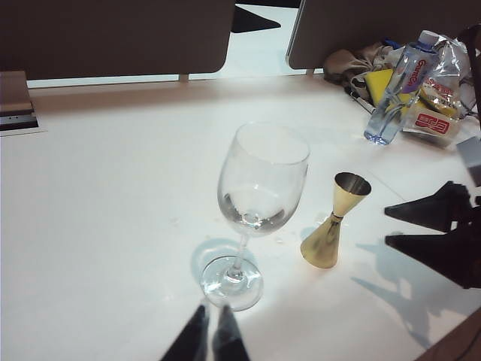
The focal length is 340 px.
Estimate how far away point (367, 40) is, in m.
0.980
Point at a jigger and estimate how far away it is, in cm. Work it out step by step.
Location: (319, 247)
Opposite edges: (313, 264), (357, 175)
Size in pixels = √((357 − 313)² + (264 − 175)²) = 99 px
True size ≈ 13.2 cm
Distance from the camera = focal length × true size ÷ size in pixels = 340 × 13.2 ÷ 99 = 45.3 cm
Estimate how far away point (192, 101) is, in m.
0.742
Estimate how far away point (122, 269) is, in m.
0.392
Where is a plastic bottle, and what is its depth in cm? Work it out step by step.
Location: (418, 59)
Opposite edges: (390, 80), (417, 94)
Size in pixels = √((417 − 390)² + (94 − 80)²) = 30 px
True size ≈ 6.0 cm
Distance from the camera = focal length × true size ÷ size in pixels = 340 × 6.0 ÷ 30 = 68.0 cm
